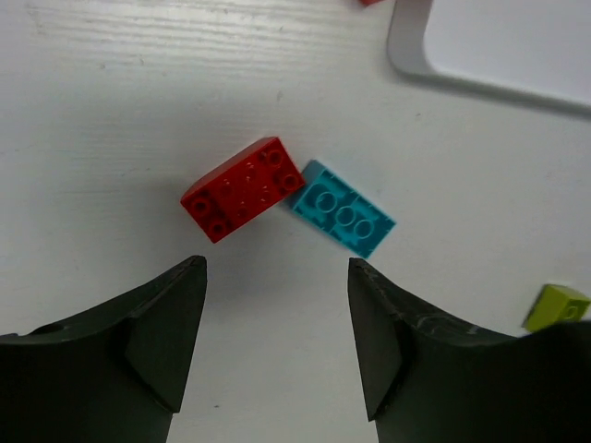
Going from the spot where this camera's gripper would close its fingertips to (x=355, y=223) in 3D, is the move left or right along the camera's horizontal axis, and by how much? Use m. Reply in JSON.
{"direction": "right", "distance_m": 0.047}

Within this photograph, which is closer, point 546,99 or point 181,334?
point 181,334

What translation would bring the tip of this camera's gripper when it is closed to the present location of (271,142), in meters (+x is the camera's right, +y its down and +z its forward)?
(-0.004, -0.061, 0.045)

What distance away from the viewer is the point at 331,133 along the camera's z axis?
0.220m

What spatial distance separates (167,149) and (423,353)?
176mm

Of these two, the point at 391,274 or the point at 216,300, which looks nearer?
the point at 216,300

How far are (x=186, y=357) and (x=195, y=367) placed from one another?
154 mm

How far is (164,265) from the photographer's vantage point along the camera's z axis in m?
0.227

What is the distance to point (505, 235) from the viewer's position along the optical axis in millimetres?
287

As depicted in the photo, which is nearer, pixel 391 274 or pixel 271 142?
pixel 271 142

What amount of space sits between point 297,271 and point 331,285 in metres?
0.030

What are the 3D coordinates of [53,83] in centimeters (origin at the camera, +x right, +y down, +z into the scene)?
(-11.6, -7.0, 17.6)

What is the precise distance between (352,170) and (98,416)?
7.65 inches

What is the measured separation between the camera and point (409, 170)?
24.3cm

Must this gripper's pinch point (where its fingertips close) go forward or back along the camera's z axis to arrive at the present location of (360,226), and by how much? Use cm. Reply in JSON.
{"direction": "forward", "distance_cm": 7.9}

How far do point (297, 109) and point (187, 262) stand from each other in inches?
4.58

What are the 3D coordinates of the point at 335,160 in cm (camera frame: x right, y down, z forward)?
(3.0, -4.1, 22.7)

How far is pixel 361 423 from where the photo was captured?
1.087 ft

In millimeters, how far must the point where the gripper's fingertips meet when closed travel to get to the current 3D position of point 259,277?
100

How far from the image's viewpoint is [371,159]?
0.765 ft

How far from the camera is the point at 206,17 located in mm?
181

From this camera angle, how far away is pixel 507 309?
1.052ft

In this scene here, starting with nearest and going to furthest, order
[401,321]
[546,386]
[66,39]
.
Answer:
1. [546,386]
2. [401,321]
3. [66,39]

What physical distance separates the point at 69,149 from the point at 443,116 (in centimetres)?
22.3

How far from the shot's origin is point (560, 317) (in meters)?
0.309

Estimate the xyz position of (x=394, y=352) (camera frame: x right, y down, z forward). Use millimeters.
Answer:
(25, 30, 84)

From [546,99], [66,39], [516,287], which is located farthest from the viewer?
[516,287]
